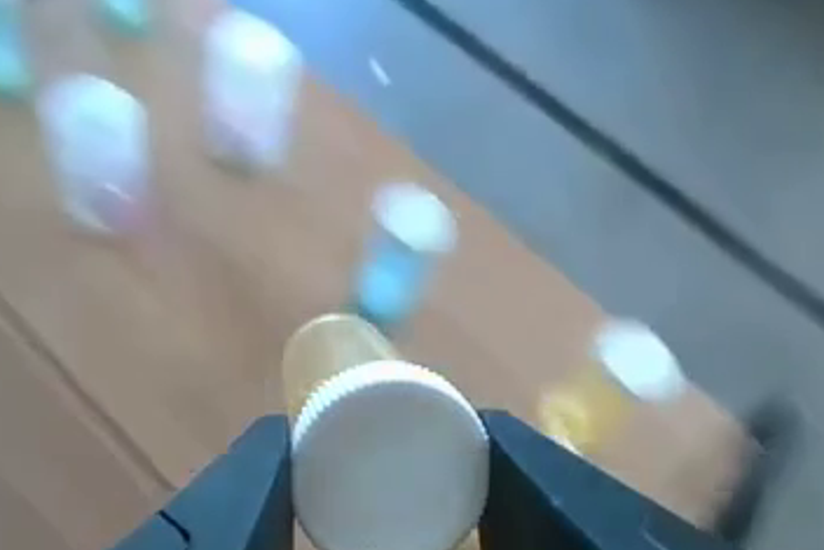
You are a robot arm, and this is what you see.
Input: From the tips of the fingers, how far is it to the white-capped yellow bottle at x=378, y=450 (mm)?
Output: Distance is 15 millimetres.
